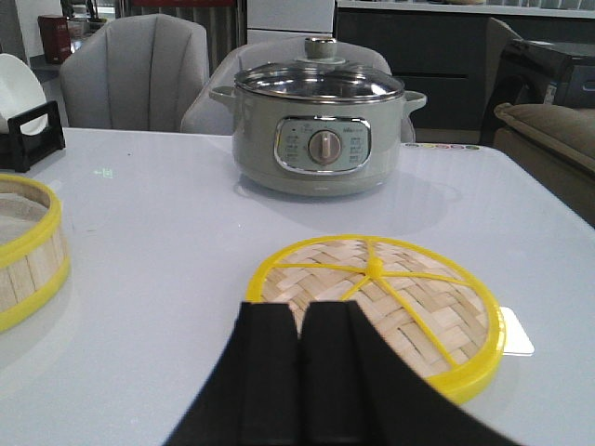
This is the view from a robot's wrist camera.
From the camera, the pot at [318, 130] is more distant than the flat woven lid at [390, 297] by 18.3 centimetres.
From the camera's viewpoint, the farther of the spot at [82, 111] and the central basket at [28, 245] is the spot at [82, 111].
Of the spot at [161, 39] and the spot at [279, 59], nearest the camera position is the spot at [279, 59].
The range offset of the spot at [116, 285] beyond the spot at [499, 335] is 7.3 centimetres.
